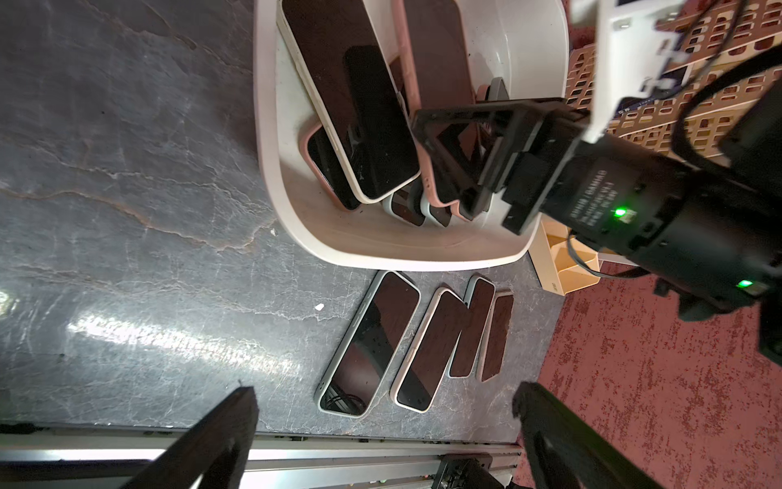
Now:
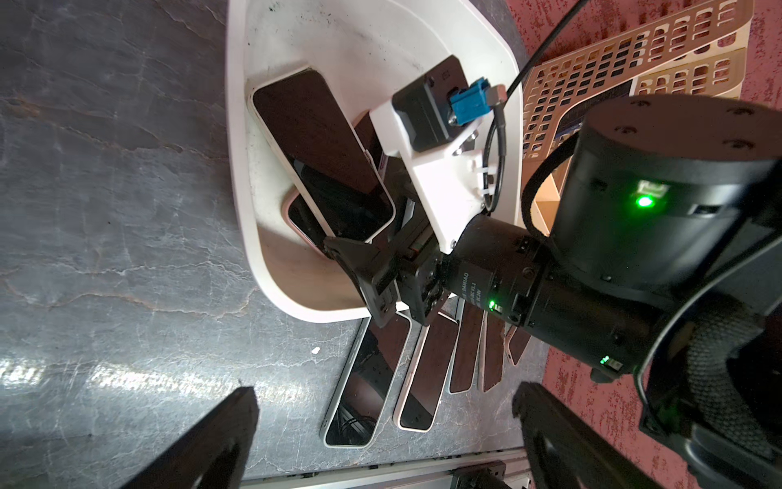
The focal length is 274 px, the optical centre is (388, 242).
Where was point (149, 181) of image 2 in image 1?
[154, 75]
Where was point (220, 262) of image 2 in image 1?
[226, 188]
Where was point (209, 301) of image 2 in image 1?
[211, 229]
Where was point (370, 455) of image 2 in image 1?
[362, 427]
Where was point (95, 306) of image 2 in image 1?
[79, 208]
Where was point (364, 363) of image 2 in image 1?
[365, 334]
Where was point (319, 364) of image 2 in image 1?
[322, 323]
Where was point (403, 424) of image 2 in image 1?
[400, 401]
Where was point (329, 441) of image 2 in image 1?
[323, 406]
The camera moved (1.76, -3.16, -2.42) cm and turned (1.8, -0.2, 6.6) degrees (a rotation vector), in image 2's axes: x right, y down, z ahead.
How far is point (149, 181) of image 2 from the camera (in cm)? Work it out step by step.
Same point in image 1: (154, 75)
Lens distortion: small, but non-square pixels can throw off triangulation
Depth by eye ≈ 18.8 cm
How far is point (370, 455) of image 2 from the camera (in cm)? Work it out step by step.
Same point in image 1: (362, 427)
Lens distortion: small, but non-square pixels can throw off triangulation
Depth by eye ≈ 34.1 cm
